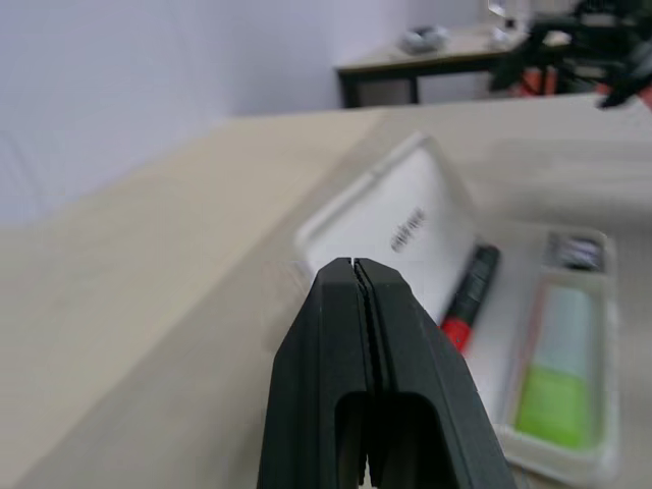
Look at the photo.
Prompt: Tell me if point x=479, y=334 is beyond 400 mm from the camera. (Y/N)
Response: N

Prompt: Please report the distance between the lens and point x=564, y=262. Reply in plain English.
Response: 295 mm from the camera.

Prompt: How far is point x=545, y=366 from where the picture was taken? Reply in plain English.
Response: Looks like 218 mm.

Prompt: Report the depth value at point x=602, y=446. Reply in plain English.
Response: Roughly 177 mm from the viewpoint.

